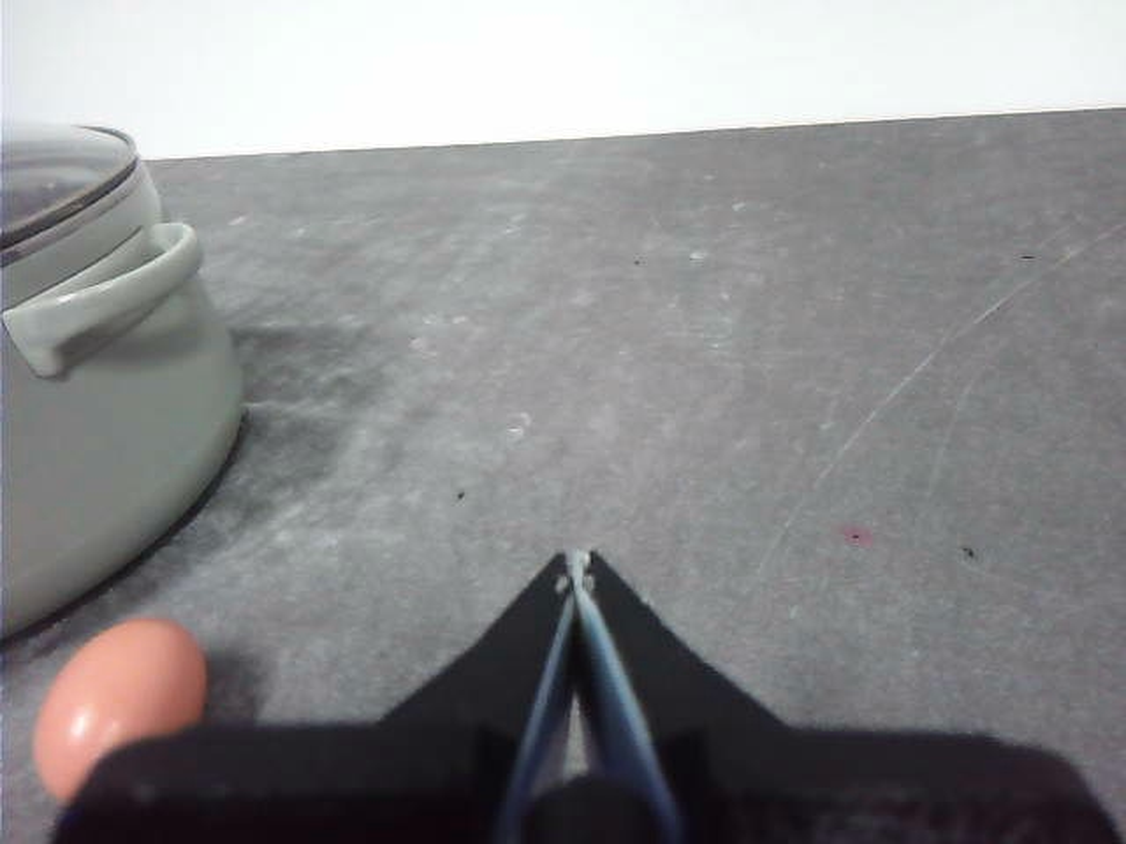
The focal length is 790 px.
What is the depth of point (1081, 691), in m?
0.228
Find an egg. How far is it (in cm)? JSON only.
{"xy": [120, 704], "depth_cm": 22.4}
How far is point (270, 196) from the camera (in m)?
0.725
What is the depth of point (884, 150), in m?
0.620
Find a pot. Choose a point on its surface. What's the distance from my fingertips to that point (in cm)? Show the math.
Where the fingertips would meet: at (576, 572), depth: about 13.4 cm
Pot: at (106, 440), depth: about 28.1 cm
Ahead = object depth - fingertip depth = 28.1 - 13.4 = 14.7 cm
Right of the fingertips: about -16.6 cm
Down from the fingertips: about -1.9 cm
Straight-line distance = sqrt(ahead^2 + right^2 + down^2) = sqrt(14.7^2 + (-16.6)^2 + (-1.9)^2) = 22.3 cm
